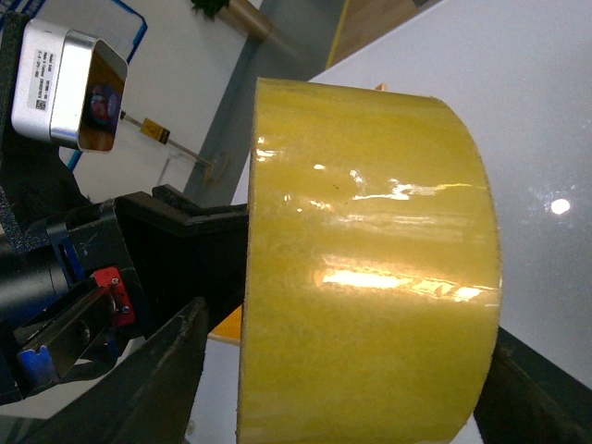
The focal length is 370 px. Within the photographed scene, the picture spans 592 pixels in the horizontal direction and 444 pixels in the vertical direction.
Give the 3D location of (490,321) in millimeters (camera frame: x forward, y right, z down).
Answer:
(71, 38, 19)

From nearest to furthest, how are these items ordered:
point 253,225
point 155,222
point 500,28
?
point 253,225 < point 155,222 < point 500,28

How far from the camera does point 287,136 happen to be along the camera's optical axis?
0.250ft

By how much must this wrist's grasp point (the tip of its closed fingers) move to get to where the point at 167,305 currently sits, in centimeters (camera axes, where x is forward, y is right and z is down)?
(3.2, -5.4, 0.6)

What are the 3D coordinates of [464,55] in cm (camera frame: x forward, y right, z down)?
(51.2, 23.6, -23.9)

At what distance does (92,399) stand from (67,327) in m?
0.046

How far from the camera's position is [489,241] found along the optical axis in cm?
7.3

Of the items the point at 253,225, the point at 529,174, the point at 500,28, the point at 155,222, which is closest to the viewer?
the point at 253,225

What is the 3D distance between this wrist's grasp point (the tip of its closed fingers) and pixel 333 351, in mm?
31

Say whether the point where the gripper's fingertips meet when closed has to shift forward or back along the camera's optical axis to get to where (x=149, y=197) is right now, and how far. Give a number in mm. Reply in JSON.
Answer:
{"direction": "forward", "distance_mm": 32}

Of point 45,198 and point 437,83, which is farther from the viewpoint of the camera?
point 437,83

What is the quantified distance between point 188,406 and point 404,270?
6.0cm

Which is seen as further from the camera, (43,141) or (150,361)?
(43,141)

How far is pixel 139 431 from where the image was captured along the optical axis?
65 millimetres

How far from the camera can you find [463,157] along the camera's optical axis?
79 mm

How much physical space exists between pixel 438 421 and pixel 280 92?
0.080 m

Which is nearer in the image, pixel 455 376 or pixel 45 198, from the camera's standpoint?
pixel 455 376

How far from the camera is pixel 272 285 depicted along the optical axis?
0.068m

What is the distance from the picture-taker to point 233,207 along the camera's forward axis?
154 millimetres

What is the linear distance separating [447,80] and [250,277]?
54.8 cm

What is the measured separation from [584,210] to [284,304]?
1.184 feet

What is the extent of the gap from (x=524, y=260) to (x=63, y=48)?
37.6 centimetres

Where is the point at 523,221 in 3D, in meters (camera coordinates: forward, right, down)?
(0.357, 0.222, -0.005)

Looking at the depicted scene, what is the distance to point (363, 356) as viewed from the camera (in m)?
0.070

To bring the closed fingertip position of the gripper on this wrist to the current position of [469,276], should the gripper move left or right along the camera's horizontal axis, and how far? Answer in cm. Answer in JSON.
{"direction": "right", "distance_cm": 2.6}

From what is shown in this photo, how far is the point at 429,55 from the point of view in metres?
0.569

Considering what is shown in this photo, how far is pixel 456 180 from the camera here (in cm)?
7.6
